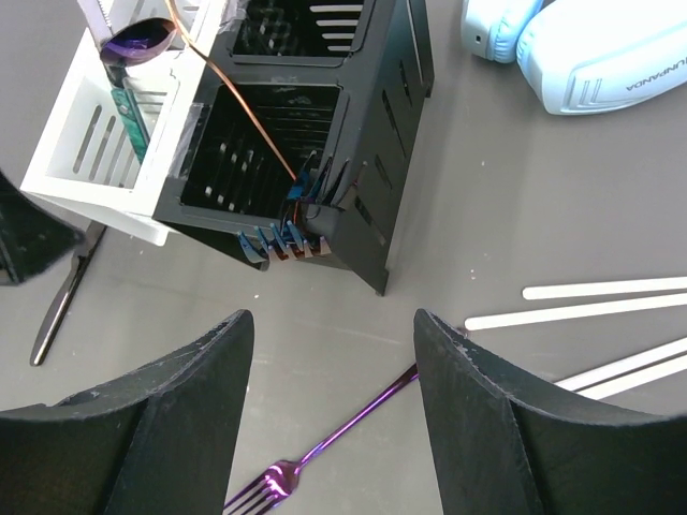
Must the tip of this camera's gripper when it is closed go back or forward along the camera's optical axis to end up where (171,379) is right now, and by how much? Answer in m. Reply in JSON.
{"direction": "back", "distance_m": 0.065}

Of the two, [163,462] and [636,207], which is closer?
[163,462]

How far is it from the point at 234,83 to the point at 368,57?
0.077 m

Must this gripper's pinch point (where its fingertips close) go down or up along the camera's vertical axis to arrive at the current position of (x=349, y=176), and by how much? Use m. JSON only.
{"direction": "up", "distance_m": 0.060}

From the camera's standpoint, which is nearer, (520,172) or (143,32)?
(143,32)

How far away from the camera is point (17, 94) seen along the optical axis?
49.9cm

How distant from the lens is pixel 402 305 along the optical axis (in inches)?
12.18

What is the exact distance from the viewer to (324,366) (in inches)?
12.39

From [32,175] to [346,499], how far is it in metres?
0.296

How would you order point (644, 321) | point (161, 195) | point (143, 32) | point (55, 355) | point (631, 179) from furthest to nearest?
point (55, 355) > point (631, 179) > point (644, 321) > point (161, 195) > point (143, 32)

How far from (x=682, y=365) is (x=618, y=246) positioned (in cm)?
8.0

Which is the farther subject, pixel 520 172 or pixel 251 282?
pixel 251 282

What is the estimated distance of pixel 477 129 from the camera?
325 mm

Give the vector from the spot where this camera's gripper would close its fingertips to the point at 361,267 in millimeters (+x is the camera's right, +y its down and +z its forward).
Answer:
(14, -16, 98)

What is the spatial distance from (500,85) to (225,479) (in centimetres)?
33.1

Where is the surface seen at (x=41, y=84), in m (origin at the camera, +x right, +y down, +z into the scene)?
(-0.357, -0.209, 0.491)

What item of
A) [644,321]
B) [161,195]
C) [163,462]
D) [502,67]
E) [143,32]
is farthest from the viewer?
[502,67]

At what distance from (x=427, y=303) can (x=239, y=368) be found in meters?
0.201

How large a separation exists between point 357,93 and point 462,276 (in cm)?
15.4

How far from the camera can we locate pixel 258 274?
0.349m

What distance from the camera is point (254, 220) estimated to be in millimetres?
210

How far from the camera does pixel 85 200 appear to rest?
0.813 feet

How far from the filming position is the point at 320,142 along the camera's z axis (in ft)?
0.950

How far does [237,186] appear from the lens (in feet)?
0.884

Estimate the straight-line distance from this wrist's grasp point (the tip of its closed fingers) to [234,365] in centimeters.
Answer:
4.1

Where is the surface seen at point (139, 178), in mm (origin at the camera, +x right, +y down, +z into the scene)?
(-117, -47, 238)

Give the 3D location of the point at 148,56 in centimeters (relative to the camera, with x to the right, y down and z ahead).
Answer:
(-10.0, -10.5, 21.3)
